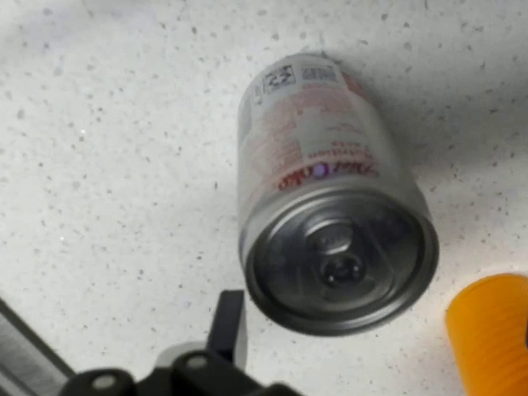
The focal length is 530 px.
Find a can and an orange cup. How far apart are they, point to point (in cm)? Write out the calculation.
Can: at (320, 140), depth ≈ 14.9 cm
Orange cup: at (493, 348), depth ≈ 25.7 cm
Gap across the image ≈ 12.1 cm
Depth gap = 25.7 - 14.9 = 10.8 cm
Straight-line distance = sqrt(gap across the image^2 + depth gap^2) = sqrt(12.1^2 + 10.8^2) = 16.2 cm
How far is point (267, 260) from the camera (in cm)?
14.1
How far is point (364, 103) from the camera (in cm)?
18.2
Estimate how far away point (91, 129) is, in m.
0.23
